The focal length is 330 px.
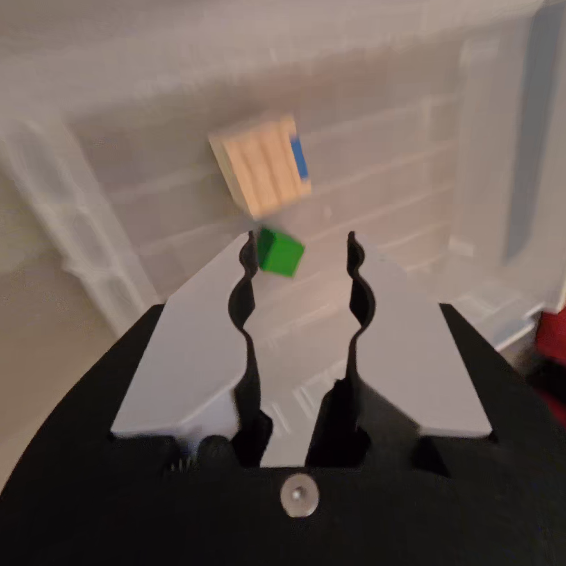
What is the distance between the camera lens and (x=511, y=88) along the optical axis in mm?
261

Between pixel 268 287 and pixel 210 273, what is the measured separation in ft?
0.493

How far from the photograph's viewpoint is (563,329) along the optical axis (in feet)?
6.667

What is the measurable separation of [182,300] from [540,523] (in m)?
0.087

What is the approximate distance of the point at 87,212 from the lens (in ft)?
0.479

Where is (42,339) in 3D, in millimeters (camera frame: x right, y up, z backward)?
(-142, -32, -209)

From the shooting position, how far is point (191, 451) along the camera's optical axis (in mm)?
69

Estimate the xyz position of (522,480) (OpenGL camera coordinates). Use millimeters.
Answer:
(40, -33, -54)

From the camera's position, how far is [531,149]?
0.304 meters

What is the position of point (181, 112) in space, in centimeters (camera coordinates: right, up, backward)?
(-5.5, 9.4, -18.0)

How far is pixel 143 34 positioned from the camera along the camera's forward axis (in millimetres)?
159

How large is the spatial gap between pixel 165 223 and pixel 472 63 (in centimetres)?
25.5

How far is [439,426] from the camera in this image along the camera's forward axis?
0.063 meters

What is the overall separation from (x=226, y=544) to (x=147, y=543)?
0.011 meters

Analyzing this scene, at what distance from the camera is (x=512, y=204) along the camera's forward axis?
33.0 cm

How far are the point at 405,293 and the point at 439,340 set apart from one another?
0.063 feet

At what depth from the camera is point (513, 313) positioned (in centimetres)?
25.2
